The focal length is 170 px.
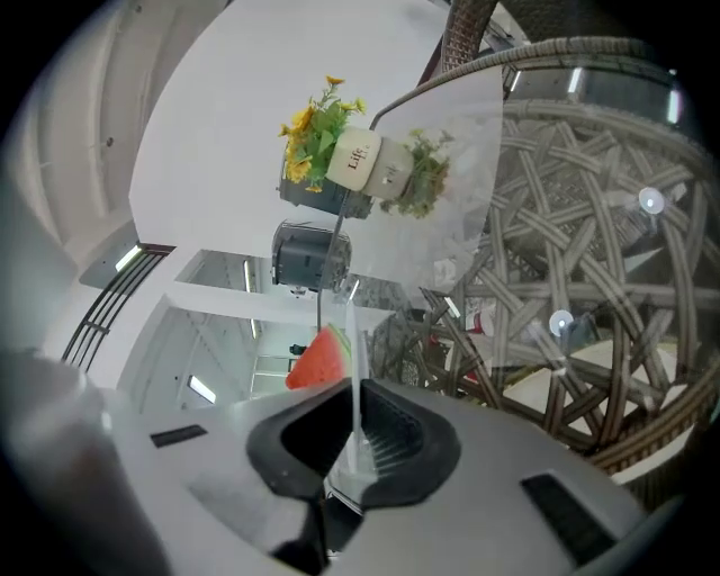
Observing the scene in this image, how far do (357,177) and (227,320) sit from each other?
434.8cm

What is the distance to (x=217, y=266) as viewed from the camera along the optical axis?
274.2 cm

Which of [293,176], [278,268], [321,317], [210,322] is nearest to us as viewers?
[293,176]

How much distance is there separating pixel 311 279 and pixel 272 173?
123.0cm

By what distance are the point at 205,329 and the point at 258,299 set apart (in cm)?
196.2

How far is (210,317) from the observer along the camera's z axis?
2569mm

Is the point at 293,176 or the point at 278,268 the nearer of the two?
the point at 293,176

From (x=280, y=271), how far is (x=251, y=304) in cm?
49.9

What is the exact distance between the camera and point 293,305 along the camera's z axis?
1720 millimetres

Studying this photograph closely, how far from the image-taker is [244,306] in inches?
60.38

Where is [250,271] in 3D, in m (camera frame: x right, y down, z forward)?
(-2.901, -0.517, 4.028)

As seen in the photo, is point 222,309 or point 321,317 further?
point 222,309

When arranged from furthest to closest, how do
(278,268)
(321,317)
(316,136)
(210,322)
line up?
(210,322) → (278,268) → (321,317) → (316,136)

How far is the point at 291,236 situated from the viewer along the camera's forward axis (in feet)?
4.639

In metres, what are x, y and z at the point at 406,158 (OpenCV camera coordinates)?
(0.088, -0.251, 0.266)

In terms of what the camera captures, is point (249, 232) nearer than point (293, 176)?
No

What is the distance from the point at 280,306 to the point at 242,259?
10.199 feet

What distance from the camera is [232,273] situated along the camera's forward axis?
132.60 inches

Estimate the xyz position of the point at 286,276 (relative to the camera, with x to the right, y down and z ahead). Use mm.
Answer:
(-695, -141, 1523)

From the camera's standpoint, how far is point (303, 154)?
22.9 centimetres

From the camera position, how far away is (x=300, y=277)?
156.0 cm

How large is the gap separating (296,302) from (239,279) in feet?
10.209

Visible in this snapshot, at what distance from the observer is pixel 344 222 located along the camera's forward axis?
468mm
